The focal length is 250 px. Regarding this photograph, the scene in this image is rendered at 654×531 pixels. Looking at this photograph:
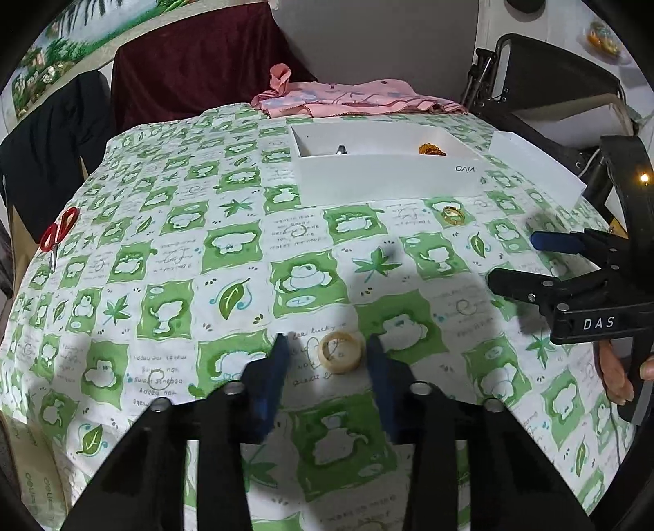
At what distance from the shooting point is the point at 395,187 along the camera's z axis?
20.3cm

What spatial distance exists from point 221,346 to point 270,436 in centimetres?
5.5

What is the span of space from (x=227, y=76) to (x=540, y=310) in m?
0.678

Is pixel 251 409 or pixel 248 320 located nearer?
pixel 251 409

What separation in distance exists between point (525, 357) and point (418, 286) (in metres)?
0.087

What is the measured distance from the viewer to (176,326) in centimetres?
12.9

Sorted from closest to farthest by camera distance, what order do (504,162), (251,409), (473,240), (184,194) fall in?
(251,409), (473,240), (184,194), (504,162)

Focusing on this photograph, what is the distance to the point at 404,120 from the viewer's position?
383mm

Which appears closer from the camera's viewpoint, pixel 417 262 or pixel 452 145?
pixel 417 262

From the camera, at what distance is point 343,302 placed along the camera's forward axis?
5.67 inches

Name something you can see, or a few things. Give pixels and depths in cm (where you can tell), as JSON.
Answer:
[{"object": "ring", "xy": [341, 352]}, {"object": "tabletop", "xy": [172, 245], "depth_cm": 17.2}]

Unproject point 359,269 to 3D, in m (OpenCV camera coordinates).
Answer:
(0.020, -0.006, 0.160)

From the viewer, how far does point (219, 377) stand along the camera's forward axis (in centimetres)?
11.3

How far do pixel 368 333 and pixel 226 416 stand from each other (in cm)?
8.8

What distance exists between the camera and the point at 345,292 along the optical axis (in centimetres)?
14.9

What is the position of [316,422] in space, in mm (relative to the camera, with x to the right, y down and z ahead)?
(-6, 66, 101)

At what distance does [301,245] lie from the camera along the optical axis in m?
0.173

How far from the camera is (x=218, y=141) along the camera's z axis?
12.27 inches
